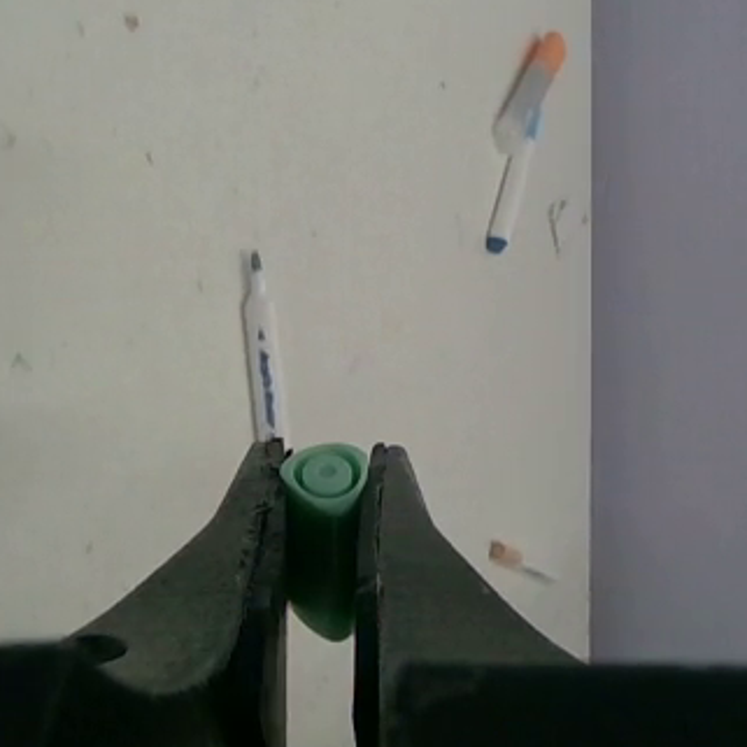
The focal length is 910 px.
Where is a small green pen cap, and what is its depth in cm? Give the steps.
Location: (322, 503)
Endpoints: (310, 629), (327, 444)
Apparent span = √((327 − 310)² + (629 − 444)²) = 186 px
Actual span ≈ 2.6 cm
Depth = focal length × actual span ÷ apparent span = 910 × 2.6 ÷ 186 = 12.7 cm
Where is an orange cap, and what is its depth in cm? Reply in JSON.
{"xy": [548, 52], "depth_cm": 64.7}
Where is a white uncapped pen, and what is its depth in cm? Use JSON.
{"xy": [266, 352], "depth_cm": 38.1}
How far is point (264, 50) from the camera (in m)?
0.384
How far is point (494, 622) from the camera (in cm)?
7.8
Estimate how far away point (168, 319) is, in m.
0.336
